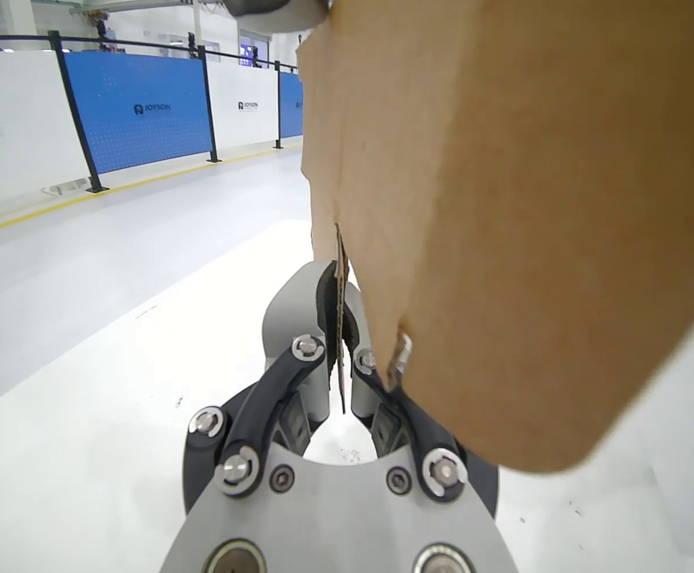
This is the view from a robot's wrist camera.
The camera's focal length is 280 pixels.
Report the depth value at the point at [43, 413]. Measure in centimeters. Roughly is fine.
Approximately 22 centimeters.
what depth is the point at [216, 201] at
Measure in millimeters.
Approximately 2374 millimeters.
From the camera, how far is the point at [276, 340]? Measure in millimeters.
Approximately 96 millimeters.
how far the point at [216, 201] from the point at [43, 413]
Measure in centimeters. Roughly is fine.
Approximately 249 centimeters.
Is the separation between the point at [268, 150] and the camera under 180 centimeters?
No.
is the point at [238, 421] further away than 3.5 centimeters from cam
Yes.
